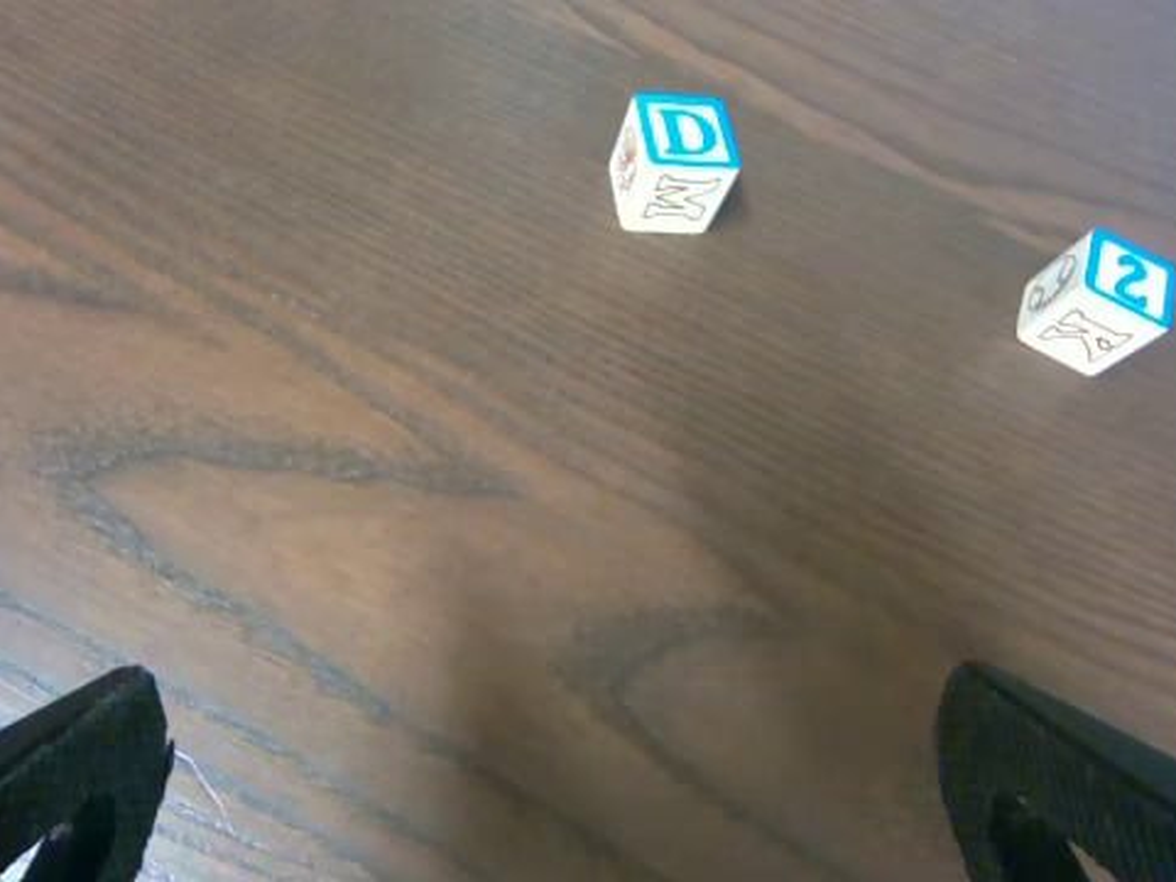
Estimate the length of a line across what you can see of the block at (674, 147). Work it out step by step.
True size ≈ 4.0 cm
Edges: (674, 96), (674, 231)
Apparent size = 231 - 96 = 135 px
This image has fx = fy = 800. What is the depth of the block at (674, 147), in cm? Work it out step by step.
Distance from the camera = focal length × true size / apparent size = 800 × 4.0 / 135 = 23.7 cm
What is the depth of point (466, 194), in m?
0.25
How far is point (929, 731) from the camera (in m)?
0.20
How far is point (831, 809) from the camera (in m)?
0.19
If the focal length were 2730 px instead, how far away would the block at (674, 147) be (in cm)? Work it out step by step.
Distance from the camera = focal length × true size / apparent size = 2730 × 4.0 / 135 = 80.9 cm
